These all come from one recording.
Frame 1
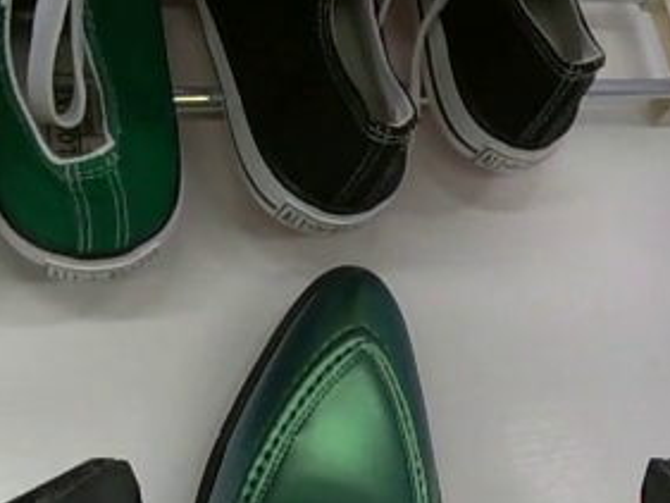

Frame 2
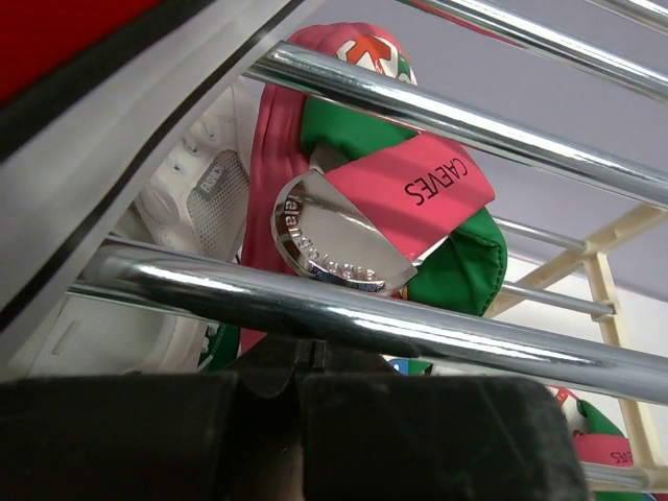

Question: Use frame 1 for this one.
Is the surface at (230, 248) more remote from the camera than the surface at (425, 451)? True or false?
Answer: true

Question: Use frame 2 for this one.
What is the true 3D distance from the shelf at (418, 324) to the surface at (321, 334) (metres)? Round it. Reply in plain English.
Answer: About 0.02 m apart.

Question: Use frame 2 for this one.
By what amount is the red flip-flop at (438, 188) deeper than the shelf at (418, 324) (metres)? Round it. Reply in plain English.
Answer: Just about 0.06 m.

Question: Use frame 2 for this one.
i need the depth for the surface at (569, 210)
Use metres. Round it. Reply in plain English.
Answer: Approximately 0.48 m.

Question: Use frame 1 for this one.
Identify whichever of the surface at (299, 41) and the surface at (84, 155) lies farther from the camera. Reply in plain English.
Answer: the surface at (299, 41)

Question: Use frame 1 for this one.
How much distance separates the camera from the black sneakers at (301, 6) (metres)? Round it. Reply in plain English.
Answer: Estimated at 0.36 m.

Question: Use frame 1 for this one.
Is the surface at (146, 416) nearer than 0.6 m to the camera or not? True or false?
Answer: true

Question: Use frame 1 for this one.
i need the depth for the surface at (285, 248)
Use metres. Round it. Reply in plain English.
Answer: It's roughly 0.41 m from the lens.

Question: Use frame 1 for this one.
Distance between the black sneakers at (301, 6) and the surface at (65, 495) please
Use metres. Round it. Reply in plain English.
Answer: Somewhere around 0.26 m.

